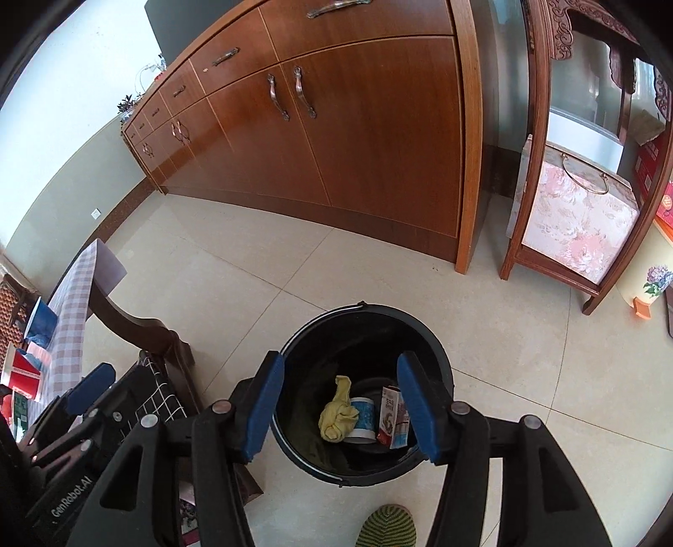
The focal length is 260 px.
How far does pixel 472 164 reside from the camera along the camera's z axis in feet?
1.274

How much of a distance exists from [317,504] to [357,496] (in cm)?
8.6

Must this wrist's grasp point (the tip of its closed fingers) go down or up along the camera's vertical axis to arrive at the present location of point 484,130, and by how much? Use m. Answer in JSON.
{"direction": "up", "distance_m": 0.320}

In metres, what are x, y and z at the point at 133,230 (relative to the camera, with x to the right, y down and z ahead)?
(-1.704, -0.491, 1.592)

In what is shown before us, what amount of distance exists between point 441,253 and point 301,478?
64.4 centimetres

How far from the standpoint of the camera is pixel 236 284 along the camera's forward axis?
32.30 inches

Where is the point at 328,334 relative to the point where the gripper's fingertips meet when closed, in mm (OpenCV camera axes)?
(-17, 32, 264)

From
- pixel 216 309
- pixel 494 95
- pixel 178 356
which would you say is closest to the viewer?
pixel 494 95

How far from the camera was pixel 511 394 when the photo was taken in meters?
0.427

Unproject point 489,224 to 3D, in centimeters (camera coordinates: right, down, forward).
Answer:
(47.8, -20.8, 70.4)

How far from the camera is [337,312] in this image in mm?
369

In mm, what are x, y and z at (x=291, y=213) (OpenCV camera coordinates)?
(-179, -286, 935)

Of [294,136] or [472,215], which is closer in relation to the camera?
[472,215]

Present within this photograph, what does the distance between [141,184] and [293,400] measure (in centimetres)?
278.7

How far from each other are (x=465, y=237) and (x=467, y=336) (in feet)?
0.740

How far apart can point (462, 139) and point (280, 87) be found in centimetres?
42.9

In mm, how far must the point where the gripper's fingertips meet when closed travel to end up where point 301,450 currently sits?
237

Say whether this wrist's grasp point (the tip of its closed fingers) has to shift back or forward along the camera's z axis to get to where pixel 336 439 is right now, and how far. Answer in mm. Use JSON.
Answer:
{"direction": "forward", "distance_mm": 260}

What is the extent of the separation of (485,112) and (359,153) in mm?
298

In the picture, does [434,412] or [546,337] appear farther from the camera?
[546,337]

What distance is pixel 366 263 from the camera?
0.730 meters

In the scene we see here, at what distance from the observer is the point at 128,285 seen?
3.546ft

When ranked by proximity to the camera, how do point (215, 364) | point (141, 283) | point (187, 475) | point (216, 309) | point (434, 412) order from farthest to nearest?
1. point (141, 283)
2. point (216, 309)
3. point (215, 364)
4. point (187, 475)
5. point (434, 412)

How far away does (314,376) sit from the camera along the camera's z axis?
1.415ft

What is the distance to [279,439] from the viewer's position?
0.913ft

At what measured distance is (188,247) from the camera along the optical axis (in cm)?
107.4

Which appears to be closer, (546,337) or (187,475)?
(187,475)
